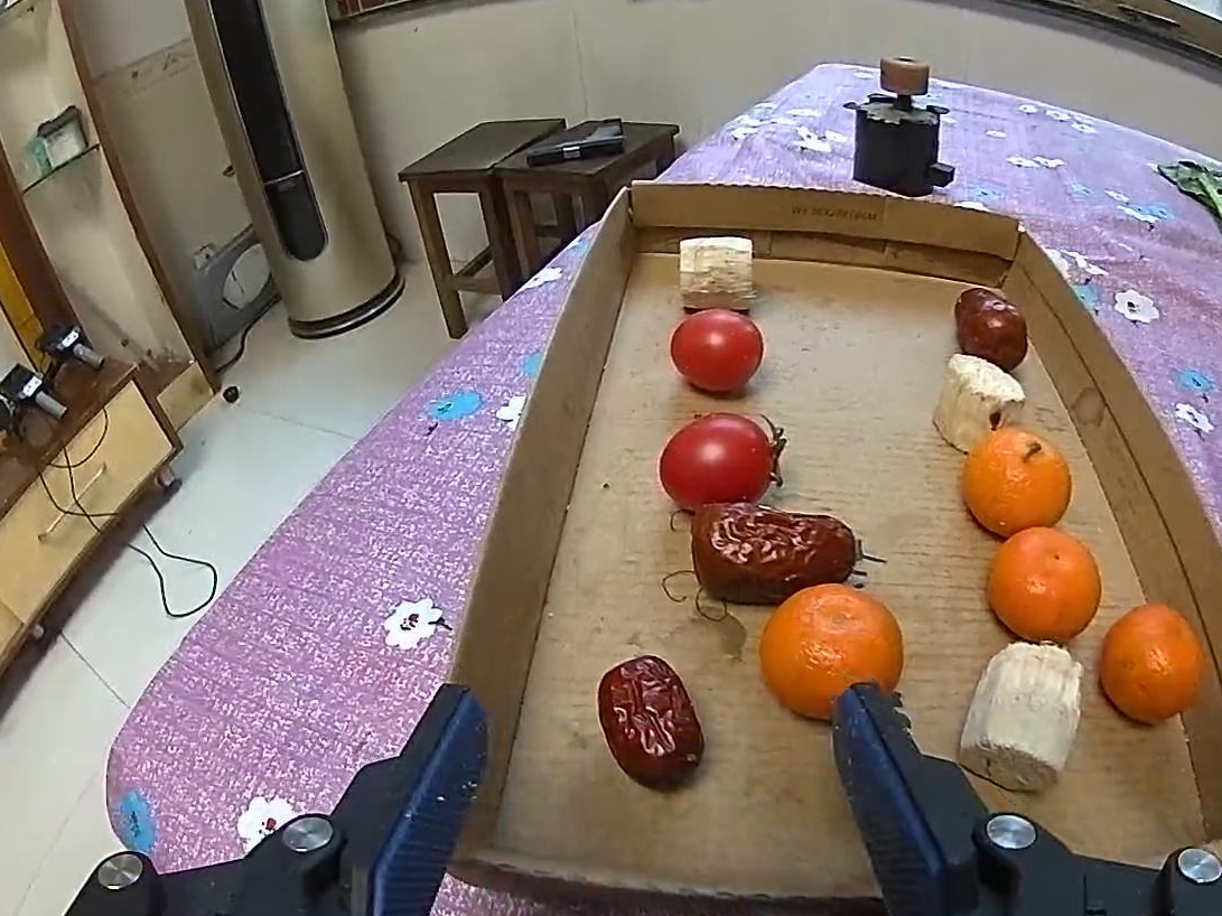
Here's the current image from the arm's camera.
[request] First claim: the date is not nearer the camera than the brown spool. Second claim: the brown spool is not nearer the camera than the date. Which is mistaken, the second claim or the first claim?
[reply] The first claim.
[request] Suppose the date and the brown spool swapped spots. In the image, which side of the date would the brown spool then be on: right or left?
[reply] Left.
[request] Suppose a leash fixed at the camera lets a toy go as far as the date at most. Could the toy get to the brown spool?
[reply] No.
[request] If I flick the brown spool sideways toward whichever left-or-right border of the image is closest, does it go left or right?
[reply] Right.
